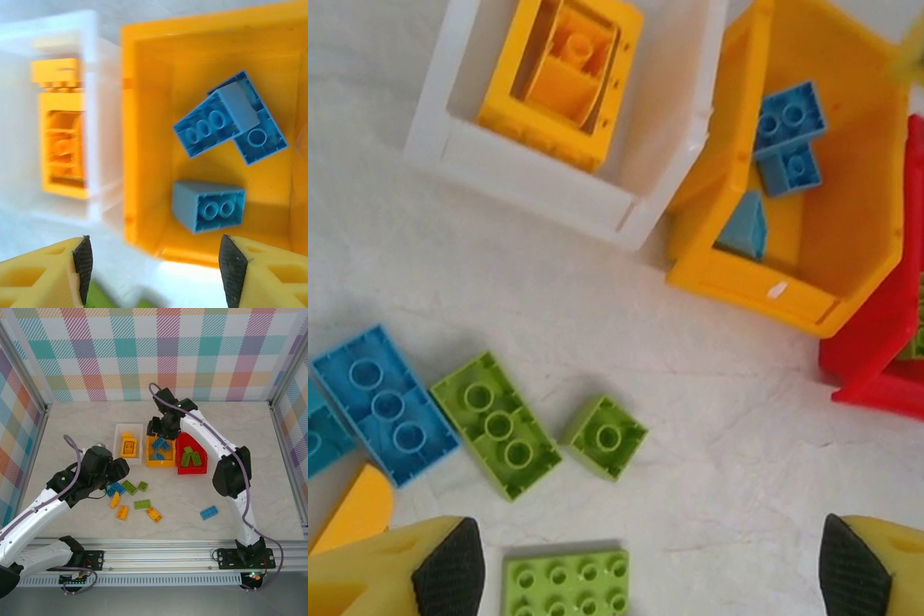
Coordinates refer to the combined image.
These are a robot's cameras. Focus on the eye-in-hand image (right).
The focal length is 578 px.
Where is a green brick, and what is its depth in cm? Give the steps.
Pixel: (565, 588)
Edges: (502, 594), (629, 576)
Apparent size = sqrt((629 - 502)^2 + (594 - 576)^2) = 128 px
True size ≈ 6.4 cm
Depth = focal length * true size / apparent size = 578 * 6.4 / 128 = 28.9 cm
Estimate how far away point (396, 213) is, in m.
0.273
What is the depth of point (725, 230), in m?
0.327
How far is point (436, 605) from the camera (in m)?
0.074
